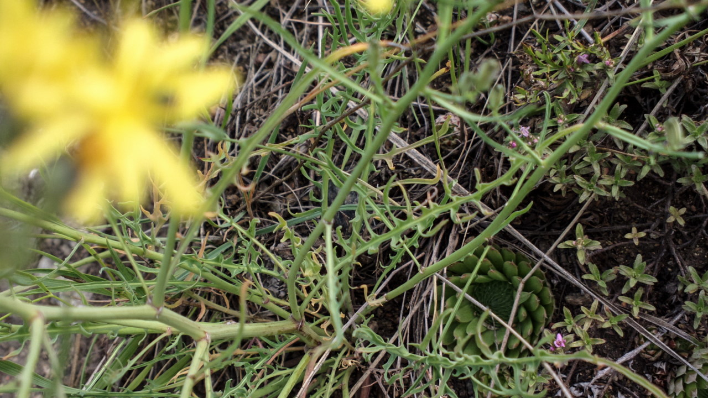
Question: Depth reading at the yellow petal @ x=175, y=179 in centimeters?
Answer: Around 8.3cm.

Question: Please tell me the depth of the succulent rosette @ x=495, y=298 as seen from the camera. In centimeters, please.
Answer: Around 21.5cm.

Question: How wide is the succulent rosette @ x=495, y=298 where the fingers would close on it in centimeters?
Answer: Around 4.3cm.

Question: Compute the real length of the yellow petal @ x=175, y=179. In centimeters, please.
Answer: Around 1.2cm.

